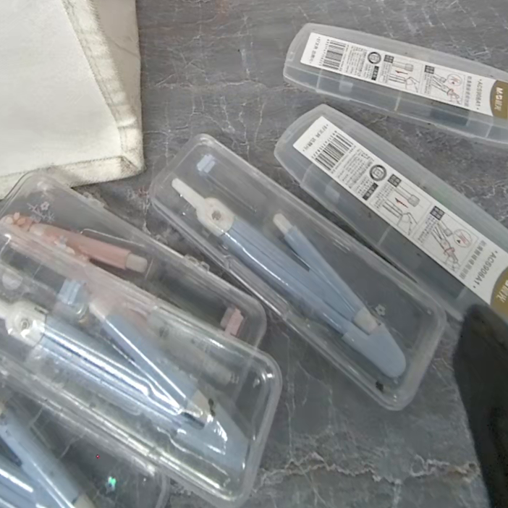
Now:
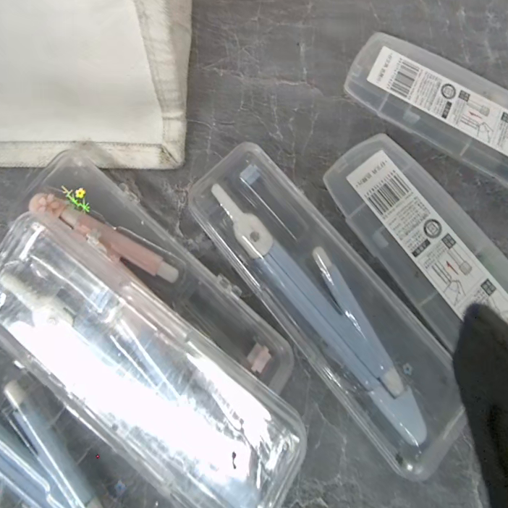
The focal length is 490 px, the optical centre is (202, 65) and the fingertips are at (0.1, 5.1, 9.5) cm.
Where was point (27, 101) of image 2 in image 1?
out of view
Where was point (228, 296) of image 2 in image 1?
[197, 271]
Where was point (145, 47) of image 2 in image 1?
[79, 42]
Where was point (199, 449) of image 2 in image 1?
[179, 412]
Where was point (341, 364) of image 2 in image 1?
[311, 313]
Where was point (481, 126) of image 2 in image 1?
[408, 80]
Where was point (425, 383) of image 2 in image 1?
[399, 321]
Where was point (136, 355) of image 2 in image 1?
[108, 335]
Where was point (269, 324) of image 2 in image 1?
[239, 290]
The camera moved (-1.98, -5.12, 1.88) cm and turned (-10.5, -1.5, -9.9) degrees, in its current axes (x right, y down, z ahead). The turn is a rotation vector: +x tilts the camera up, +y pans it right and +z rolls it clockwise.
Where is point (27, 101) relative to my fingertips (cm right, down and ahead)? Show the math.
In image 1: out of view, so can't triangulate
Estimated depth ≈ 23.5 cm
Right of the camera ≈ -8.5 cm
Down from the camera ≈ 1.6 cm
From the fingertips = (right, down, depth) − fingertips = (-8.5, 1.6, 23.5) − (0.1, 5.1, 9.5) = (-8.6, -3.5, 14.0) cm
Between the fingers? no
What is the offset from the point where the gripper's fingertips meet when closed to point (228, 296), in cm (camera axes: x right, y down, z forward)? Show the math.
In image 1: (197, 271)
Lens distortion: small
Without the rotation = (197, 271) rotated by (10.5, 1.5, 9.9) degrees = (184, 170)
Shift in y = 170 − 296 = -126 px
Pixels from centre = 170 − 65 = 105 px
Depth = (focal length × move down − pixels from centre × move ahead) ÷ shift = (490 × (-5.12) − 105 × 1.88) ÷ (-126) = (-2508.8 − 197.4) ÷ (-126) = -2706.2 ÷ (-126) = 21.5 cm
Right of the camera ≈ 1.1 cm
Down from the camera ≈ 9.5 cm
From the fingertips = (right, down, depth) − fingertips = (1.1, 9.5, 21.5) − (0.1, 5.1, 9.5) = (1.0, 4.4, 12.0) cm
Between the fingers? no
